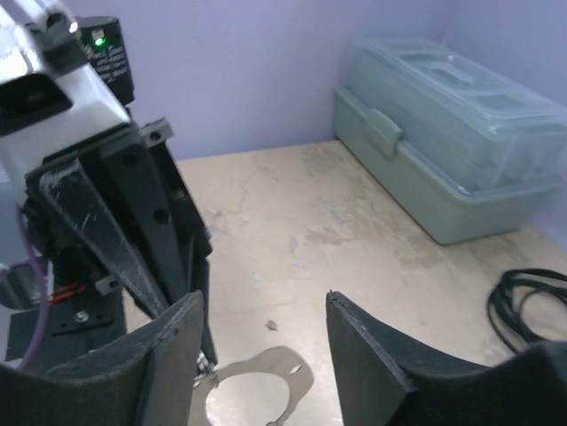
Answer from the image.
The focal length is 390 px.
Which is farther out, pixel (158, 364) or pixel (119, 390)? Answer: Pixel (158, 364).
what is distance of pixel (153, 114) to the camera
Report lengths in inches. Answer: Approximately 28.3 inches.
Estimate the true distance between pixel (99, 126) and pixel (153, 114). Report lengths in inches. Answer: Approximately 22.1 inches.
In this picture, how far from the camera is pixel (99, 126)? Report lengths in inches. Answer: Approximately 7.7 inches.
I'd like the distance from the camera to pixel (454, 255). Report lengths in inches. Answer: Approximately 24.8 inches.
